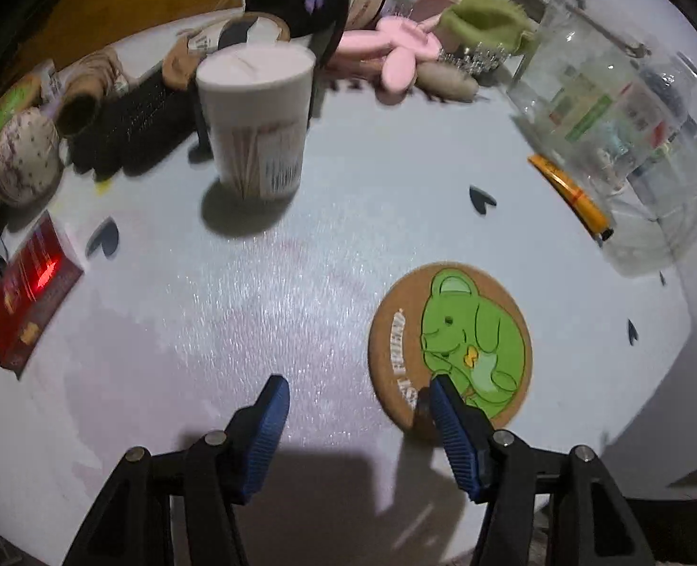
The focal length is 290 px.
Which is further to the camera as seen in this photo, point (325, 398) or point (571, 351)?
point (571, 351)

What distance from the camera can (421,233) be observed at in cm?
16.4

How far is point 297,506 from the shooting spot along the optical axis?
100mm

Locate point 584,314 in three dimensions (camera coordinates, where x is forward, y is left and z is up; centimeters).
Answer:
(16.8, -18.1, -2.0)

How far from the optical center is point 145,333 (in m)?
0.117

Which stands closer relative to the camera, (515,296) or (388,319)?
(388,319)

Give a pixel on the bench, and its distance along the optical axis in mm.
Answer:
[274,285], 137 mm

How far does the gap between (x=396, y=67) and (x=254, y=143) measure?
0.175m

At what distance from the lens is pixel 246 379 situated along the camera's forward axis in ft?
0.389

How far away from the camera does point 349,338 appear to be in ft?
0.439

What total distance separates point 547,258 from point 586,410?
0.116m

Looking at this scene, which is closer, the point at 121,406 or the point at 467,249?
the point at 121,406

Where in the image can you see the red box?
(32,295)

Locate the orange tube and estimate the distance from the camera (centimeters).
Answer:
[571,195], 20.7 centimeters

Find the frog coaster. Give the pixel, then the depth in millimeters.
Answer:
(449, 345), 133 millimeters

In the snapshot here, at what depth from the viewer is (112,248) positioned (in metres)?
0.129

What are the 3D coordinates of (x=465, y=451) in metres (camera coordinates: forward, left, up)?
(0.069, -0.034, -0.048)

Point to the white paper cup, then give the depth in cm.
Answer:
(255, 119), 9.6 cm

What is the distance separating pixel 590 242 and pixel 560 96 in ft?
0.551

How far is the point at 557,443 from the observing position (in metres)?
0.127

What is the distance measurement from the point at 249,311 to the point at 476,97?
0.320 meters

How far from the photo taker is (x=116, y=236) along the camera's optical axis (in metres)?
0.132
